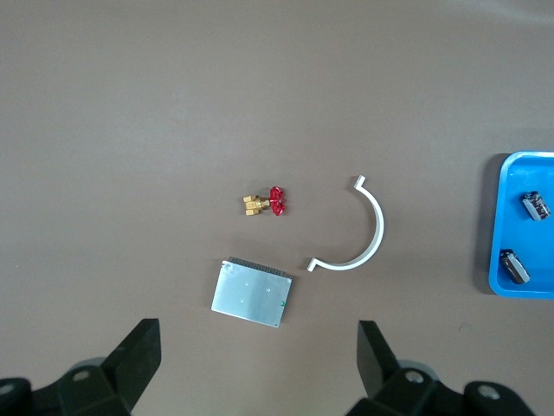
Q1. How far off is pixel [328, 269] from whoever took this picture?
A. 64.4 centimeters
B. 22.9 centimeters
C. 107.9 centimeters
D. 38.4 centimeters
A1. A

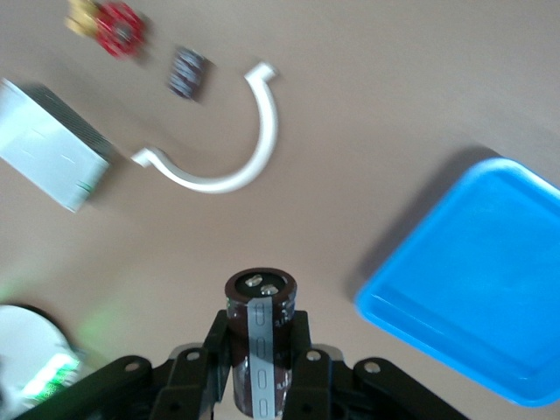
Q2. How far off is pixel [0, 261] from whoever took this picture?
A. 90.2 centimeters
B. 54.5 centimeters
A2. B

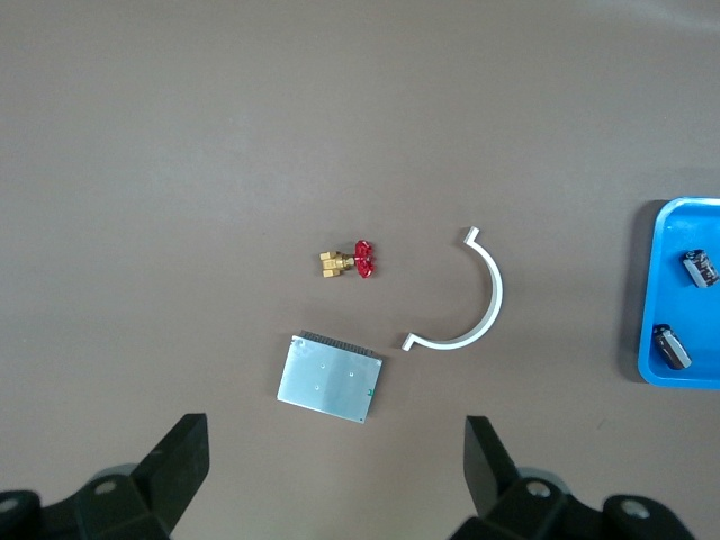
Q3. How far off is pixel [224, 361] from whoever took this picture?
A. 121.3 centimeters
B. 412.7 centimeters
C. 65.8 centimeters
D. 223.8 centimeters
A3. C

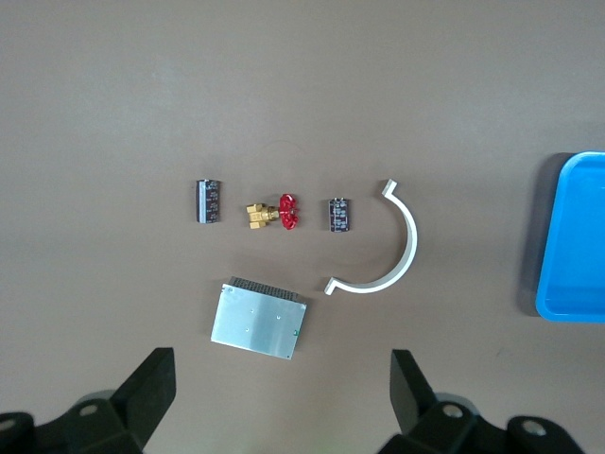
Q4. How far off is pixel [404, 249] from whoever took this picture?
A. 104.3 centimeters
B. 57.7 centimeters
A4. B

